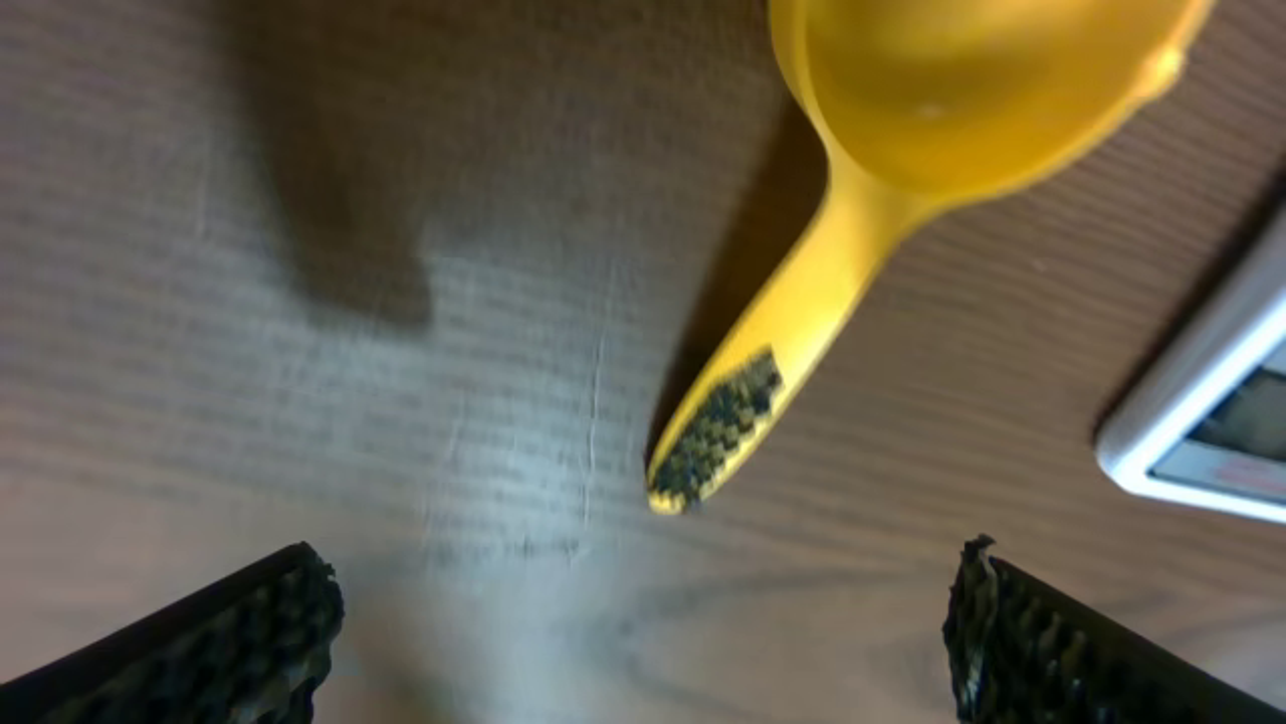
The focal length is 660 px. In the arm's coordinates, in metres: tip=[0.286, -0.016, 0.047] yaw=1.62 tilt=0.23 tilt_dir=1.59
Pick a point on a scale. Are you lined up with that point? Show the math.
Scale: pixel (1194, 431)
Going straight down, the gripper lands at: (586, 396)
Error right in the picture ≈ 0.154 m
Error up in the picture ≈ -0.018 m
Picture right, in the arm's axes = (cos(yaw), sin(yaw)) = (cos(1.62), sin(1.62)) = (-0.049, 0.999)
Picture up, in the arm's axes = (-sin(yaw), cos(yaw)) = (-0.999, -0.049)
Move = error right * picture right + error up * picture up = 0.154 * (-0.049, 0.999) + (-0.018) * (-0.999, -0.049) = (0.010, 0.155) m
Target = tip + move = (0.286, -0.016) + (0.010, 0.155) = (0.296, 0.139) m
Length of the move = sqrt(0.010^2 + 0.155^2) = 0.155 m
Lined up (within 0.02 m)? 0.155 >= 0.02, so no
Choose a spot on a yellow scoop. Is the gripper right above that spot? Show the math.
Yellow scoop: pixel (957, 91)
Going straight down, the gripper lands at: (586, 396)
Error right in the picture ≈ 0.071 m
Error up in the picture ≈ 0.064 m
Picture right, in the arm's axes = (cos(yaw), sin(yaw)) = (cos(1.62), sin(1.62)) = (-0.049, 0.999)
Picture up, in the arm's axes = (-sin(yaw), cos(yaw)) = (-0.999, -0.049)
Move = error right * picture right + error up * picture up = 0.071 * (-0.049, 0.999) + 0.064 * (-0.999, -0.049) = (-0.067, 0.068) m
Target = tip + move = (0.286, -0.016) + (-0.067, 0.068) = (0.219, 0.052) m
Length of the move = sqrt((-0.067)^2 + 0.068^2) = 0.095 m
Lined up (within 0.02 m)? 0.095 >= 0.02, so no
